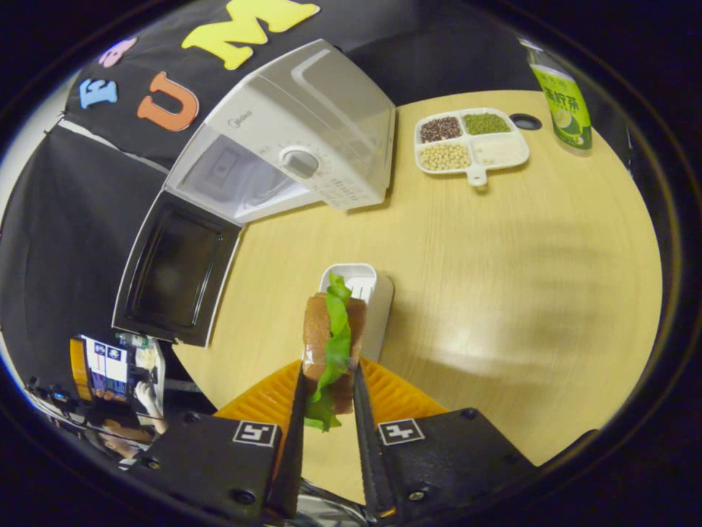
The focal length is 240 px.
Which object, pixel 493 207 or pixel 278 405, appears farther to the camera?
pixel 493 207

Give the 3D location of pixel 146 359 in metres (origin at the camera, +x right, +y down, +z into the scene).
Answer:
(-1.225, 0.678, 0.899)

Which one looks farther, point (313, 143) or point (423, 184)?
point (423, 184)

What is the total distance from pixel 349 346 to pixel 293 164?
0.21 m

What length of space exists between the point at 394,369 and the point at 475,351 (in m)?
0.09

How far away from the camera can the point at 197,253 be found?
484 mm

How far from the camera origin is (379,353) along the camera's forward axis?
234 millimetres

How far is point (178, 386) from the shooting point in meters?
0.95

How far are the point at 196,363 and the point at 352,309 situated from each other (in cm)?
64.5

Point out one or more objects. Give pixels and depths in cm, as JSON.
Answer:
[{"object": "sandwich", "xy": [330, 344], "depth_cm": 11.7}]

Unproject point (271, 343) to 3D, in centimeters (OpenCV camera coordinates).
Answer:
(-12.6, 14.9, 34.7)

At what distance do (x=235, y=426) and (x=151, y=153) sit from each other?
3.844 feet

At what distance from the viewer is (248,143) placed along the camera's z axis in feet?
0.68

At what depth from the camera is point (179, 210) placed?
438mm

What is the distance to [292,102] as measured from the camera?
172mm

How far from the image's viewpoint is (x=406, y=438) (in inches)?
2.21

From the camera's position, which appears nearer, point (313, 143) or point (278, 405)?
point (278, 405)

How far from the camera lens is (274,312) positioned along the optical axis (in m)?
0.37
